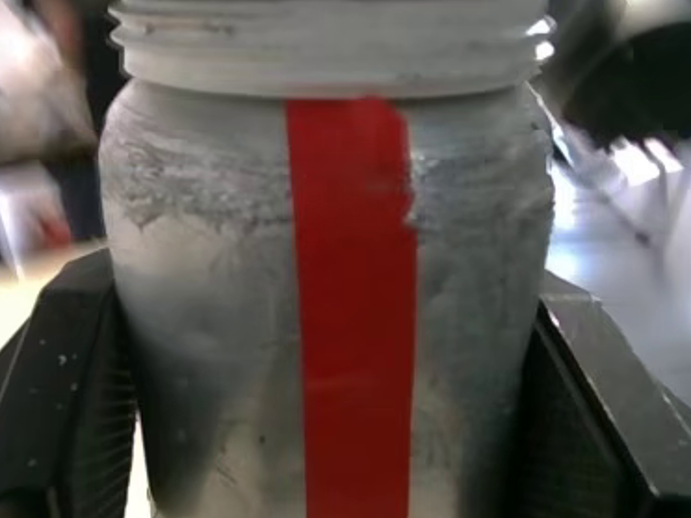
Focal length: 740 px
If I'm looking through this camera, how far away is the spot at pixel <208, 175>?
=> Roughly 6.1 centimeters.
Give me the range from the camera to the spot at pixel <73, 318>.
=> Roughly 7.1 centimeters.
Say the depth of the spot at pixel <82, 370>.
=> Roughly 6.6 centimeters.
